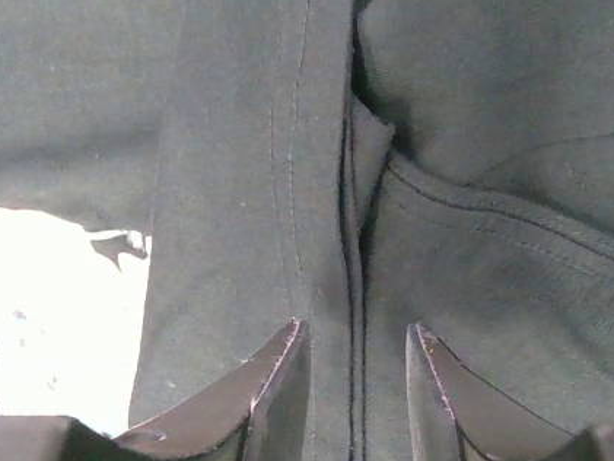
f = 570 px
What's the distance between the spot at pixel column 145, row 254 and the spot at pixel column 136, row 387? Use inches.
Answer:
It's about 2.0 in.
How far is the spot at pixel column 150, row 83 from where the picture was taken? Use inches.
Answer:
The depth is 7.5 in.
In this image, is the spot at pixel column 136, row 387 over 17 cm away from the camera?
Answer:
yes
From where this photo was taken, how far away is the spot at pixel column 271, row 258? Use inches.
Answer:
I'd estimate 6.8 in.
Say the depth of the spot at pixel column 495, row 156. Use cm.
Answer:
Approximately 14.6 cm.
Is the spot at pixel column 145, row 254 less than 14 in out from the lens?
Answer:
yes
